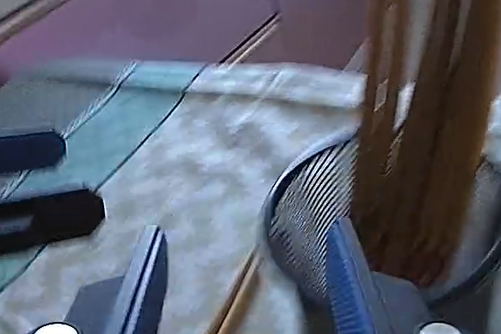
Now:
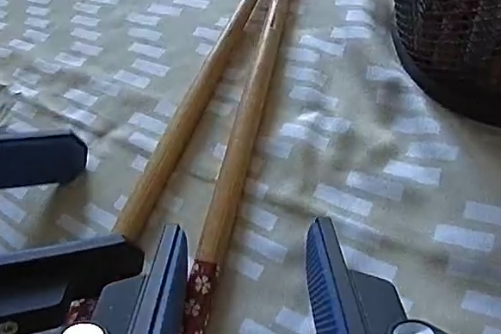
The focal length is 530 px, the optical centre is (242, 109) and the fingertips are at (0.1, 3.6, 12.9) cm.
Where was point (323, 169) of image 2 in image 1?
out of view
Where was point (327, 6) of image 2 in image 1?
[269, 325]
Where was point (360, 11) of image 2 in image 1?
out of view
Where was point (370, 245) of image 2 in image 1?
out of view
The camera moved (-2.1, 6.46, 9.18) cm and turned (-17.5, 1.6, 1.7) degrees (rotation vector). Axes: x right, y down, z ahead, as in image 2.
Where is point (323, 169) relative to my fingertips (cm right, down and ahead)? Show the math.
In image 1: out of view, so can't triangulate
Depth ~ 14.5 cm
Right of the camera = (x - centre x) * depth / focal length = (323 - 242) * 14.5 / 530 = 2.2 cm
Down from the camera = (y - centre y) * depth / focal length = (169 - 109) * 14.5 / 530 = 1.6 cm
From the fingertips = (right, down, depth) - fingertips = (2.2, 1.6, 14.5) - (0.1, 3.6, 12.9) = (2.1, -2.0, 1.6) cm
Between the fingers? no
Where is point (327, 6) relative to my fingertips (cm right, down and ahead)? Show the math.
In image 1: (269, 325)
Lens distortion: too large to triangulate
Depth ~ 18.4 cm
Right of the camera = (x - centre x) * depth / focal length = (327 - 242) * 18.4 / 530 = 3.0 cm
Down from the camera = (y - centre y) * depth / focal length = (6 - 109) * 18.4 / 530 = -3.6 cm
From the fingertips = (right, down, depth) - fingertips = (3.0, -3.6, 18.4) - (0.1, 3.6, 12.9) = (2.9, -7.2, 5.5) cm
Between the fingers? no
